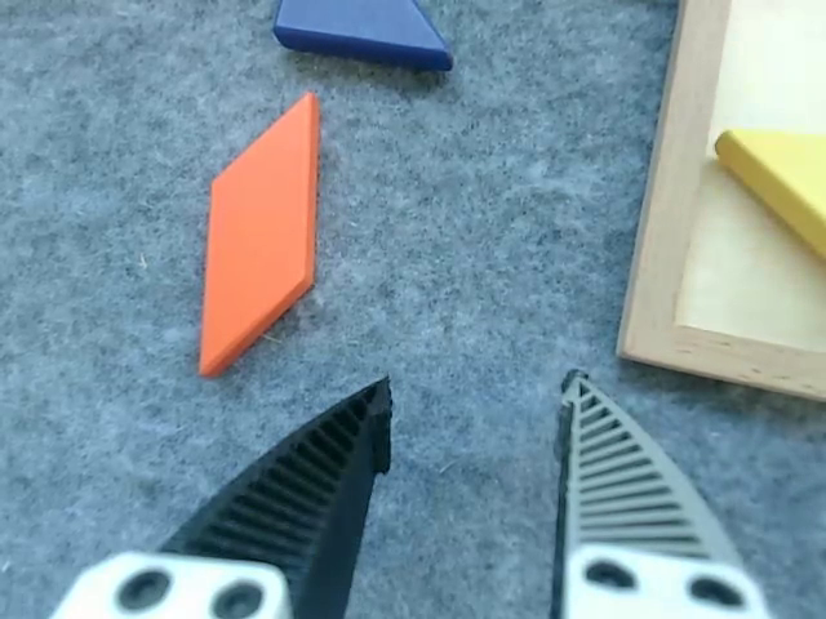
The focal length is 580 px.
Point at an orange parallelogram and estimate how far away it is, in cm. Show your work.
Position in the image: (258, 232)
Edge pixels: (208, 231), (315, 238)
Size in the image = √((315 − 208)² + (238 − 231)²) = 107 px
True size ≈ 2.6 cm
Distance = focal length × true size / size in the image = 580 × 2.6 / 107 = 14.1 cm
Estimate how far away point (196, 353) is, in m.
0.15
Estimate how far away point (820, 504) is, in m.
0.12
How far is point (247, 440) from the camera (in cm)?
14.1
